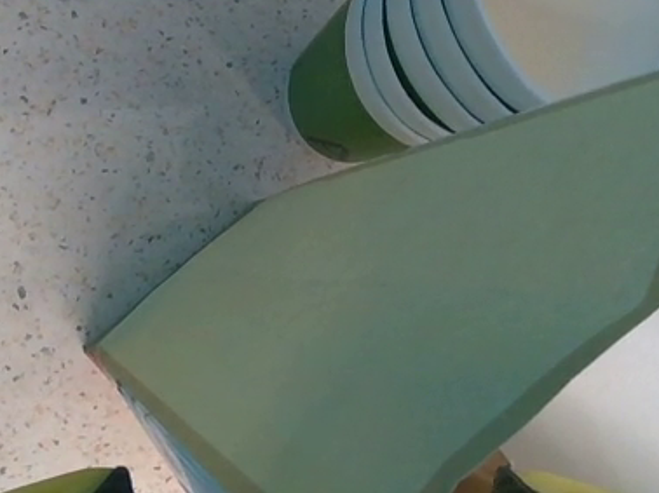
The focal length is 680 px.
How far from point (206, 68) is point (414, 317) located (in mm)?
253

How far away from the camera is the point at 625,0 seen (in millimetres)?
225

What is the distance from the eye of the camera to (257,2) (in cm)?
34.8

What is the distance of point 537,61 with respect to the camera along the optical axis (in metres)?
0.21

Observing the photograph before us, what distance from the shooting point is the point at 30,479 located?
0.29 m

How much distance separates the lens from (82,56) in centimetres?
31.0

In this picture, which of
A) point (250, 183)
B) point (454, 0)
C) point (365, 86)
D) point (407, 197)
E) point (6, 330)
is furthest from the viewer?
point (250, 183)

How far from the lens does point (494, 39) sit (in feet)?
0.63

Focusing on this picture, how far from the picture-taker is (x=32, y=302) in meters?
0.30

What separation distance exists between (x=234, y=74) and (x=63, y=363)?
162 millimetres

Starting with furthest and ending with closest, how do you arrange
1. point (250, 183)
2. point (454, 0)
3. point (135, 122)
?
point (250, 183) > point (135, 122) > point (454, 0)

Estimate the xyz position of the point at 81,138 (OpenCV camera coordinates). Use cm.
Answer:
(-11.4, -5.0, 30.8)

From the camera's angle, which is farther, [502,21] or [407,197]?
[502,21]

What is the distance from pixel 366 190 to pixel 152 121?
0.518ft

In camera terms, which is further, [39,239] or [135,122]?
[135,122]

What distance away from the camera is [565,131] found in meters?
0.14

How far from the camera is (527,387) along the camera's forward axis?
80 mm

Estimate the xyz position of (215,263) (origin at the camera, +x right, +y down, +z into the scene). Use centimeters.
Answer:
(-4.6, 0.7, 27.0)

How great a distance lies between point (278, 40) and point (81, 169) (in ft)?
0.40

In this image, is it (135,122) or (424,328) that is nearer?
(424,328)

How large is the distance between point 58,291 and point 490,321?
24.9cm

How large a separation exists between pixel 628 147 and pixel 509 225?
0.02 meters

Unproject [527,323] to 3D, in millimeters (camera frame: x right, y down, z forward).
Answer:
(27, 10, 92)
